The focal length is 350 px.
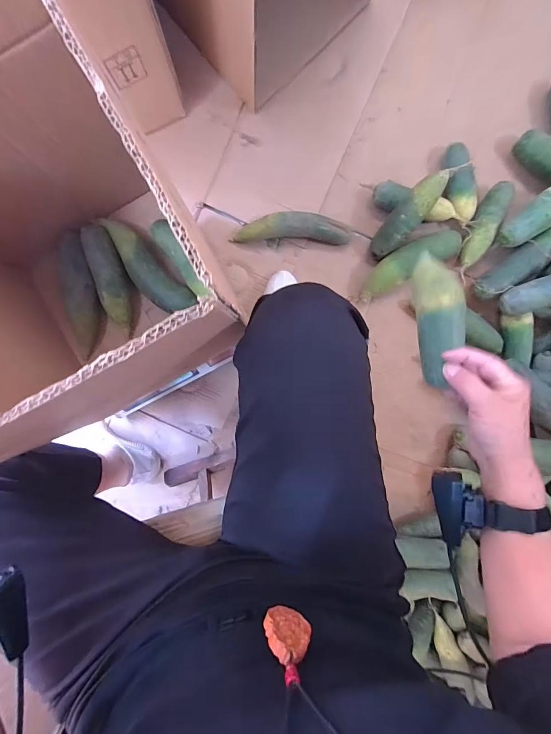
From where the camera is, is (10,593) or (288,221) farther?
(288,221)

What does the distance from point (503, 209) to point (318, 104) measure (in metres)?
0.441

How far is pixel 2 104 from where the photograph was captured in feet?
1.214

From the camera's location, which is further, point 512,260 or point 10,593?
point 512,260

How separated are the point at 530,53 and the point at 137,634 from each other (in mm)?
1227

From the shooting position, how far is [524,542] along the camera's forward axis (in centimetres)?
32.4

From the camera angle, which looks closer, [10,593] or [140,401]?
[10,593]

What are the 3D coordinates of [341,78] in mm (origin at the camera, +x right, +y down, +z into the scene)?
(137, -603, 744)

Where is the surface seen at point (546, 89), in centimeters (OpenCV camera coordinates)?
(57.3, -58.8, 75.9)

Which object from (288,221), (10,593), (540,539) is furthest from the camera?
(288,221)

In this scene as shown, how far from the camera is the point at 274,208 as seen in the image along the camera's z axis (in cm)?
76.9

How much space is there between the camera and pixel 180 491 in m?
0.792

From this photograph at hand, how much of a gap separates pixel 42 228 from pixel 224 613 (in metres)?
0.652

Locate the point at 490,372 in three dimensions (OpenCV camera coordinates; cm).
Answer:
(22.3, 0.6, 36.2)

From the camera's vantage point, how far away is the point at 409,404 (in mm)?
818

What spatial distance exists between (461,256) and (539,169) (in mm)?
225

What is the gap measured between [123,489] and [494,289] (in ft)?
3.051

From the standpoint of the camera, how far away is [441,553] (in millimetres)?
718

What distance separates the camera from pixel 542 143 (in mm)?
735

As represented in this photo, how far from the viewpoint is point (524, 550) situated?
1.065ft

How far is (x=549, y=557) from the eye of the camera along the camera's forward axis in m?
0.319

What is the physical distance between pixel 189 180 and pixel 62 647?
78.4cm

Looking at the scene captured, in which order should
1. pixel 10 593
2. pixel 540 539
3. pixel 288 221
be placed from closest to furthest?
pixel 10 593 → pixel 540 539 → pixel 288 221
